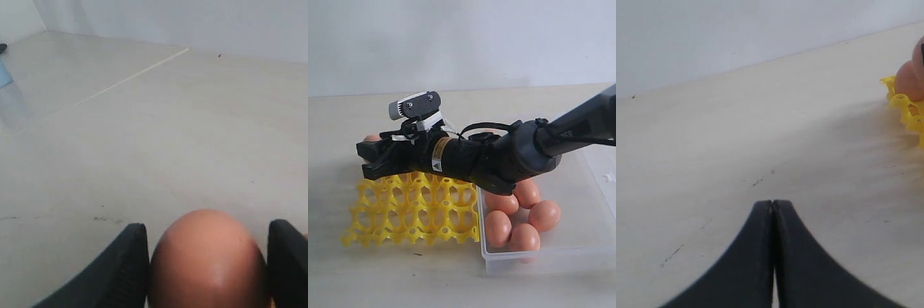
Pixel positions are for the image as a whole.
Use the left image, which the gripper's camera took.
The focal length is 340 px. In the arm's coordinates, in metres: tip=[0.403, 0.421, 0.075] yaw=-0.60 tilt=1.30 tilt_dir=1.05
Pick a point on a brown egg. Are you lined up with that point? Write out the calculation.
Brown egg: pixel (210, 268)
Going straight down, the gripper lands at: (206, 247)
Offset right in the image ≈ 0.003 m
Offset up in the image ≈ -0.015 m
Image right, in the arm's axes = (cos(yaw), sin(yaw)) = (cos(-0.60), sin(-0.60)) = (0.825, -0.565)
Image up, in the arm's axes = (-sin(yaw), cos(yaw)) = (0.565, 0.825)
Move = offset right · image right + offset up · image up = 0.003 · (0.825, -0.565) + (-0.015) · (0.565, 0.825) = (-0.006, -0.014) m
Goal = tip + move = (0.403, 0.421) + (-0.006, -0.014) = (0.397, 0.407) m
Length of the move = √((-0.006)² + (-0.014)²) = 0.015 m
Lined up (within 0.02 m)? 0.015 < 0.02, so yes
